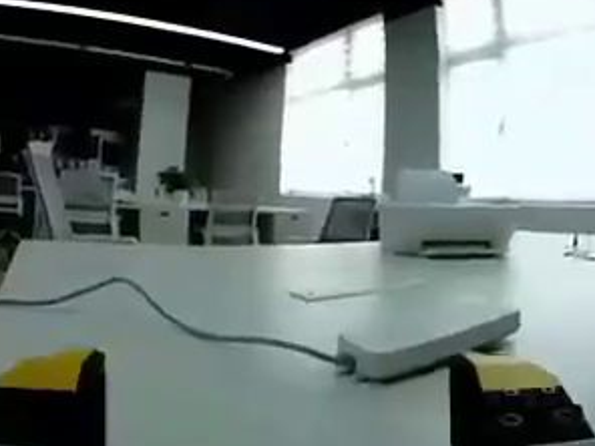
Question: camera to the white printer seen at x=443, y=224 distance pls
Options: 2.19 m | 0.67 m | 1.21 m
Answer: 1.21 m

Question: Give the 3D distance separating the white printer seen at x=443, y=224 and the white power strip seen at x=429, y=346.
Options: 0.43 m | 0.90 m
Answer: 0.90 m

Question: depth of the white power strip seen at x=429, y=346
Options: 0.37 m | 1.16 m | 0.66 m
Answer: 0.37 m

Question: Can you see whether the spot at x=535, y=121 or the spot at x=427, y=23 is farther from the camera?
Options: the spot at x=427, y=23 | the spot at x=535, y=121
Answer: the spot at x=427, y=23

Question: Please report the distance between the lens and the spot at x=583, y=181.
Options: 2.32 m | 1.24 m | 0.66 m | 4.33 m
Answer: 2.32 m

